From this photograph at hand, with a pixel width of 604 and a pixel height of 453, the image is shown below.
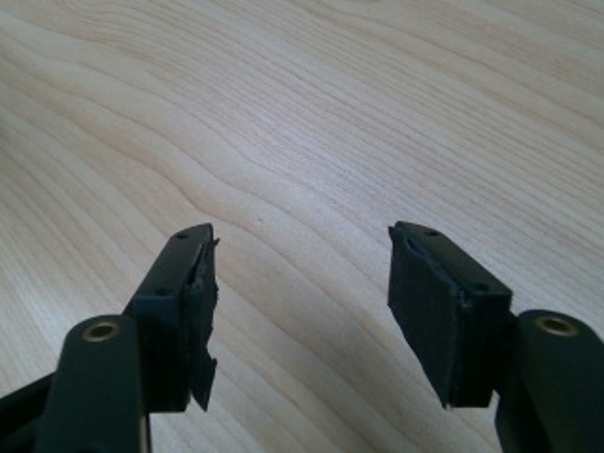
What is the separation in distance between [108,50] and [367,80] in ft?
0.415

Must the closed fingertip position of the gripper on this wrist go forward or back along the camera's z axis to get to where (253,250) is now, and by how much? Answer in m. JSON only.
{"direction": "forward", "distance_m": 0.030}

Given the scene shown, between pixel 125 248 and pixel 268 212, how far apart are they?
55 millimetres

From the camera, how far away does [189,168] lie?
159 millimetres

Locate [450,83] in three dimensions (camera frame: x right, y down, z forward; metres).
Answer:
(0.058, -0.056, 0.167)

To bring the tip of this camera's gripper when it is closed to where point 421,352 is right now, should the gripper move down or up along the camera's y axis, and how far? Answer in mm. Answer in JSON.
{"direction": "down", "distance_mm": 19}

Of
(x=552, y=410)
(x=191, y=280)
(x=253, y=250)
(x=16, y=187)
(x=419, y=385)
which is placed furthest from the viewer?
(x=16, y=187)

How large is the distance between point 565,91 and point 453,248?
0.376 feet

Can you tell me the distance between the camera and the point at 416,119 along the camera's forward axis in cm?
16.1

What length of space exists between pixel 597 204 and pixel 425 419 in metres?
0.090

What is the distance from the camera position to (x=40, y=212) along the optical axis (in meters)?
0.156

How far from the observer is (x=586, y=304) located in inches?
5.03

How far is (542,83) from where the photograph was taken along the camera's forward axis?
0.163 meters

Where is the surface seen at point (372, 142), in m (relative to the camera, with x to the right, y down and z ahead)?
(0.026, -0.032, 0.158)

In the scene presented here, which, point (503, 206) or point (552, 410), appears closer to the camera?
point (552, 410)

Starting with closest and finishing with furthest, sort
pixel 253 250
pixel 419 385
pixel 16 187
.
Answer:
pixel 419 385, pixel 253 250, pixel 16 187

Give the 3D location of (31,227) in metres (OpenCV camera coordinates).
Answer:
(-0.107, 0.000, 0.154)

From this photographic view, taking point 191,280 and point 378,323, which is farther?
point 378,323

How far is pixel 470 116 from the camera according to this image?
0.524 ft

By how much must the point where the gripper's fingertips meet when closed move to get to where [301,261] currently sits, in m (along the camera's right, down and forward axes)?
(0.000, 0.005, 0.027)

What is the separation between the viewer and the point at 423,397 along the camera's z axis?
0.391 feet

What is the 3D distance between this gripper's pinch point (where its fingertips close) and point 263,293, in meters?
0.030

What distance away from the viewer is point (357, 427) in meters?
0.117

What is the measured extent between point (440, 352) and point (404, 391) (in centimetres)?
4.9

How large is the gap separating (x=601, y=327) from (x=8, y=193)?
216 millimetres

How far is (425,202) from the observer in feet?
0.478

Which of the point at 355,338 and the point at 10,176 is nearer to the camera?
the point at 355,338
